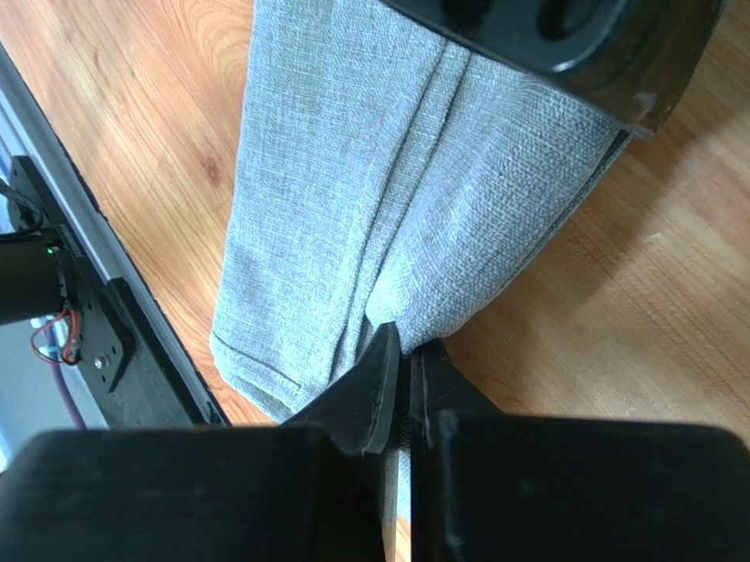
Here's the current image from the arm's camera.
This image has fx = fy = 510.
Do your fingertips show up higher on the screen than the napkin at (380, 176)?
nope
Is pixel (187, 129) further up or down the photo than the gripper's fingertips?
up
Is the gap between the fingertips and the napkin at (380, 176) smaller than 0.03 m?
nope
